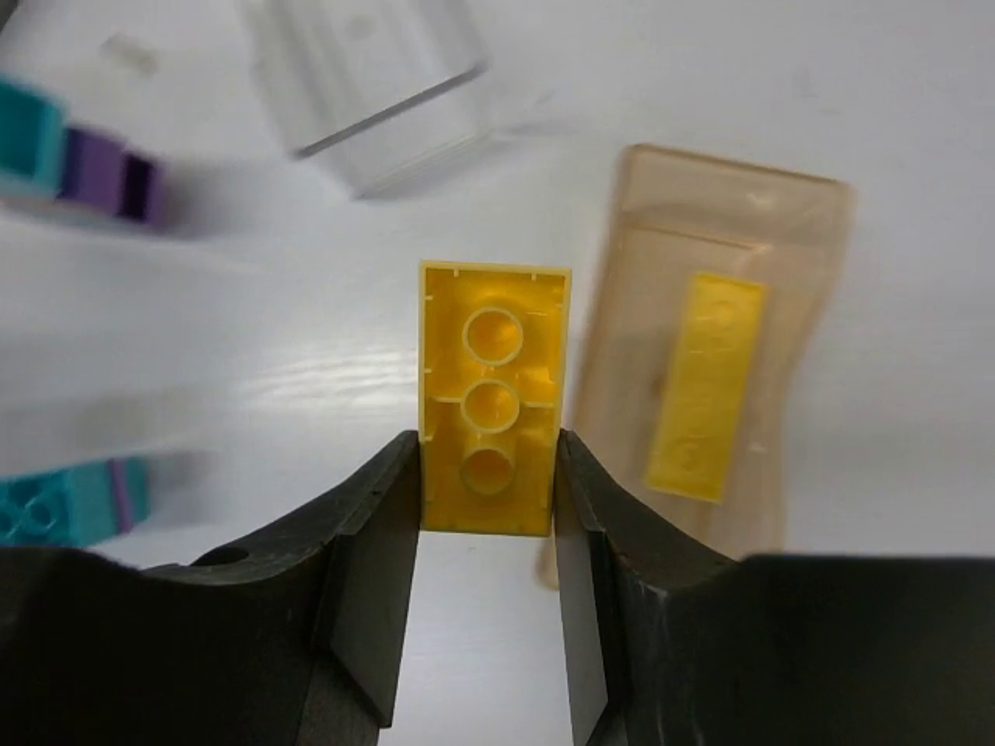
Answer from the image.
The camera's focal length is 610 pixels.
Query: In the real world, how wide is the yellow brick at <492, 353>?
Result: Approx. 31 millimetres.
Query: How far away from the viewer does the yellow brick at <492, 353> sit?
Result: Approx. 134 millimetres.
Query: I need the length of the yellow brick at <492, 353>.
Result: Approx. 61 millimetres.
